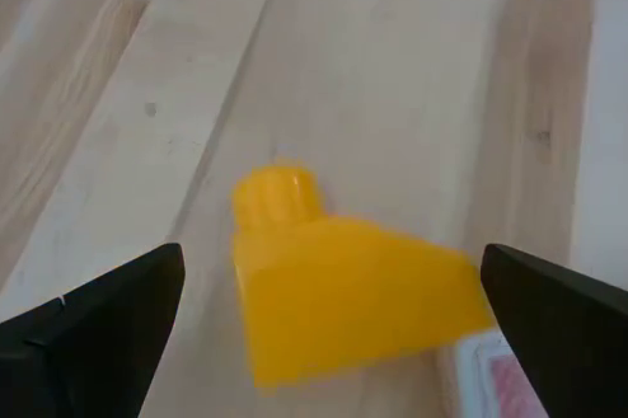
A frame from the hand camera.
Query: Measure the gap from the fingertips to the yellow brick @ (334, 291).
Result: about 0.3 in
